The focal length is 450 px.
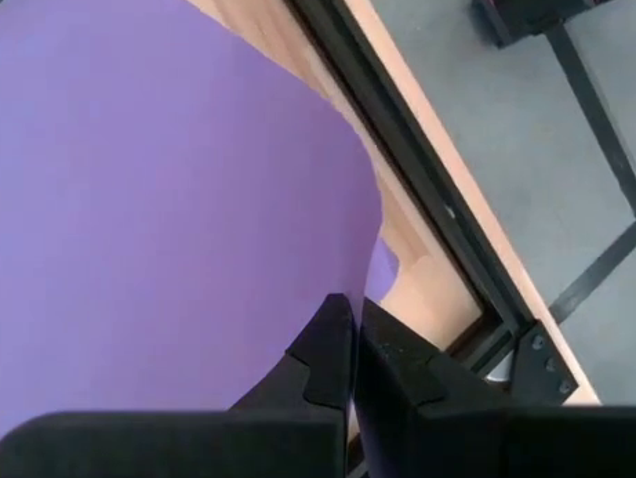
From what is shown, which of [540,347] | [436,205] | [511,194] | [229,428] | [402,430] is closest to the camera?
[229,428]

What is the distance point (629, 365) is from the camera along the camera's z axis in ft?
4.883

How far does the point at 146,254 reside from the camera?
22.4 cm

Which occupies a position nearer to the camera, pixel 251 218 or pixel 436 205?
pixel 251 218

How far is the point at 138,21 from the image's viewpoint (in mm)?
221

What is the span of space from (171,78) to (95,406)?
0.171m

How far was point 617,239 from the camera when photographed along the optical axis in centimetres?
142.5

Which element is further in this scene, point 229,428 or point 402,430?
point 402,430

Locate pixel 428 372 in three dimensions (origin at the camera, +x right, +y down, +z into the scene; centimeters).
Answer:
(1.7, 2.0, 6.9)

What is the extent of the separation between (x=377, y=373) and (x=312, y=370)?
0.050ft

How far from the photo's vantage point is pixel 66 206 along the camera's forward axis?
0.213 meters

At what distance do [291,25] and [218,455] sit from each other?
0.818ft

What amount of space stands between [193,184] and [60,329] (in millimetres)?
96

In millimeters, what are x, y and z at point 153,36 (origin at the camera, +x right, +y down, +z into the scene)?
(-82, -101, 223)

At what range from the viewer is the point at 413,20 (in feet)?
3.656

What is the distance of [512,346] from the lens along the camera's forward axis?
297 mm

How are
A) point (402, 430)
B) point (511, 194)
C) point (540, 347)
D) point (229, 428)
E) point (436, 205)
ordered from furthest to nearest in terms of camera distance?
point (511, 194)
point (540, 347)
point (436, 205)
point (402, 430)
point (229, 428)

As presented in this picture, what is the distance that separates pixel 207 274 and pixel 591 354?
1.541 meters

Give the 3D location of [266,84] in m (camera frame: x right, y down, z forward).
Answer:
(-0.027, -0.082, 0.240)

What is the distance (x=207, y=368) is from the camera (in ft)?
0.782

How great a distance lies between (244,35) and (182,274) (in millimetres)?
130

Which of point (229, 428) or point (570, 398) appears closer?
point (229, 428)

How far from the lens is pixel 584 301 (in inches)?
54.99
